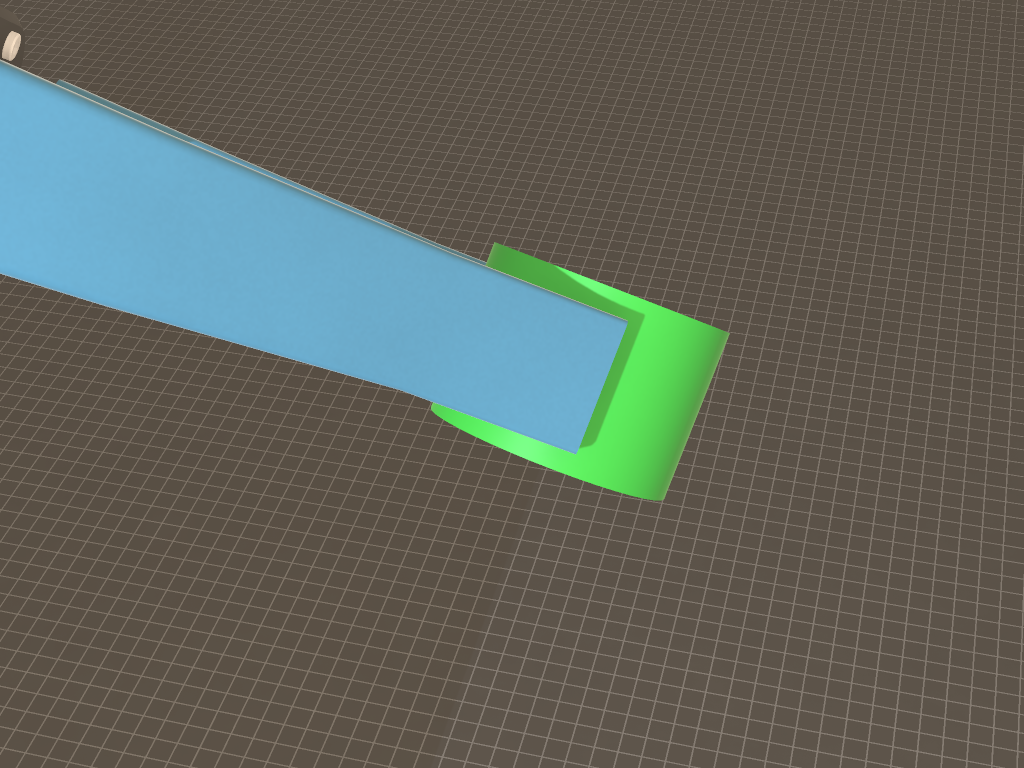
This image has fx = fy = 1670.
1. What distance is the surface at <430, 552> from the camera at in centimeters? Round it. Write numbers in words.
One hundred fifty-four centimetres
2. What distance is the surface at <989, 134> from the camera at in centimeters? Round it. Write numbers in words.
Two hundred eight centimetres
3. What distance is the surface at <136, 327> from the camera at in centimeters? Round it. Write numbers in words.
One hundred eighty-one centimetres
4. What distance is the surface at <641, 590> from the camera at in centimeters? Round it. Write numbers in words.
One hundred fifty centimetres
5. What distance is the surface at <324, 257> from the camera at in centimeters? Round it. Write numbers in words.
Twenty-four centimetres
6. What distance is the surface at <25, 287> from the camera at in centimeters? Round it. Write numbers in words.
One hundred eighty-six centimetres
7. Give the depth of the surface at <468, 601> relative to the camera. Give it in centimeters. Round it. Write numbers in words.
One hundred forty-nine centimetres
